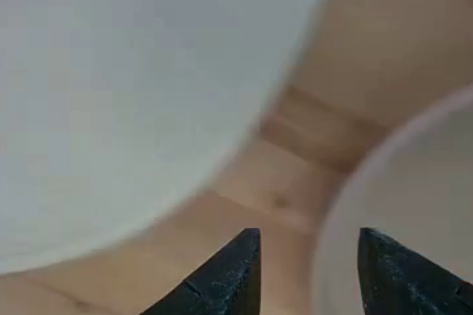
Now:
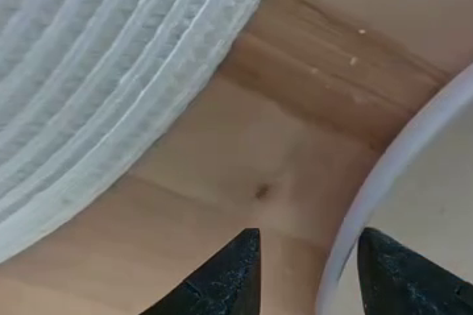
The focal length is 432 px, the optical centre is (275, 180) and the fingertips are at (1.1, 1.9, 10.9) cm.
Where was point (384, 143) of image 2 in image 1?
[349, 168]
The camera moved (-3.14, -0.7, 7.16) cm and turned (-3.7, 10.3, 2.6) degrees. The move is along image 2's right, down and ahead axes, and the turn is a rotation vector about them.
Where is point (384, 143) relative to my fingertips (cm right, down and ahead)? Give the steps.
In image 1: (349, 168)
Lens distortion: small
Without the rotation = (349, 168) rotated by (3.7, -10.3, -2.6) degrees = (270, 139)
Parallax in x = 270 - 384 = -114 px
Pixels from centre = 270 - 275 = -5 px
Depth = (focal length * move right - pixels from centre * move ahead) / parallax = (432 * (-3.14) - (-5) * 7.16) / (-114) = (-1356.48 - (-35.8)) / (-114) = -1320.68 / (-114) = 11.6 cm
Right of the camera = (x - centre x) * depth / focal length = (384 - 275) * 11.6 / 432 = 2.9 cm
Down from the camera = (y - centre y) * depth / focal length = (143 - 180) * 11.6 / 432 = -1.0 cm
From the fingertips = (right, down, depth) - fingertips = (2.9, -1.0, 11.6) - (1.1, 1.9, 10.9) = (1.8, -2.9, 0.7) cm
Is that point where the fingertips would close? no
